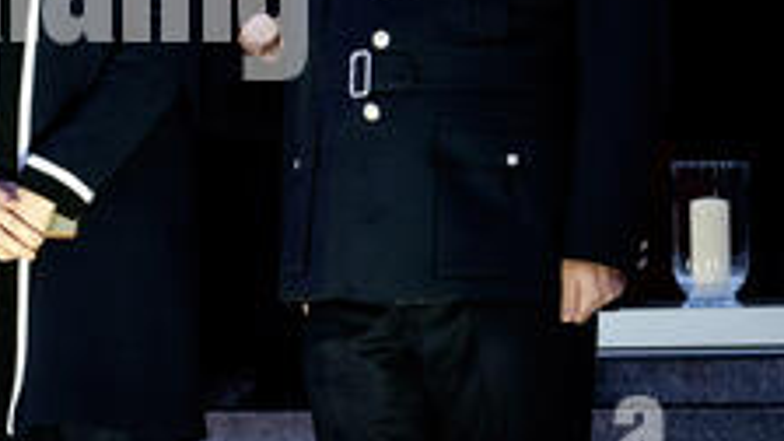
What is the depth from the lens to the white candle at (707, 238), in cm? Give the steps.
Opposite edges: (709, 196), (710, 292)
True size across the view ≈ 28.8 cm
Apparent size = √((710 - 709)² + (292 - 196)²) = 96 px
Focal length ≈ 2620 px
Distance = focal length · true size / apparent size = 2620 · 28.8 / 96 = 786.0 cm
